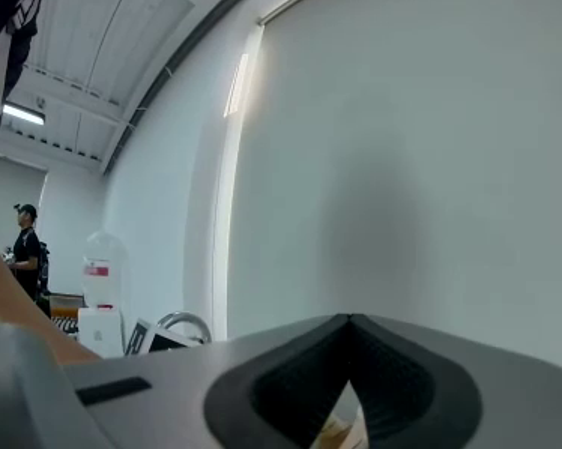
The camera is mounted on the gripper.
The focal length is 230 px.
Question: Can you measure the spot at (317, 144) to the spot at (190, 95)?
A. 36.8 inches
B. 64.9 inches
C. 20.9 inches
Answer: A

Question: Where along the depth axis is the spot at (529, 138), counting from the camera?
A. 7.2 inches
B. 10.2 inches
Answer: B

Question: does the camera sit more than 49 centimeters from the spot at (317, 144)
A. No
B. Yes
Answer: B

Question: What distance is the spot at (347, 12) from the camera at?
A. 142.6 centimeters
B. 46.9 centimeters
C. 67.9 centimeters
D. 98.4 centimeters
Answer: C

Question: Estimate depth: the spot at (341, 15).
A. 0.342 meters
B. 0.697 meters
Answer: B

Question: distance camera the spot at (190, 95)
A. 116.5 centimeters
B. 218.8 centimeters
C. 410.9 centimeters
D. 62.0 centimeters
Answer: A

